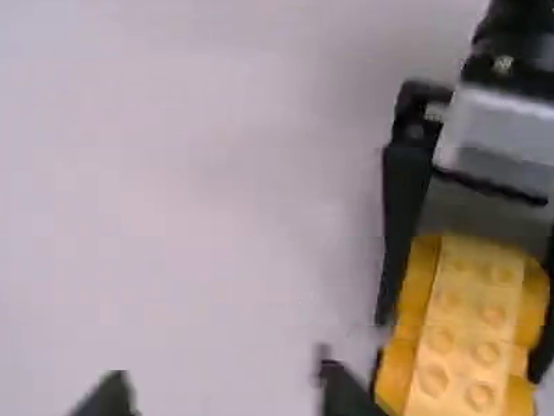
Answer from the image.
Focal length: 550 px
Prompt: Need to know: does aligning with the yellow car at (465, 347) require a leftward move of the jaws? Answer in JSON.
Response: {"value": false}

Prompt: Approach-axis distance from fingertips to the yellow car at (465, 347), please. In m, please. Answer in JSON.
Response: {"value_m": 0.087}

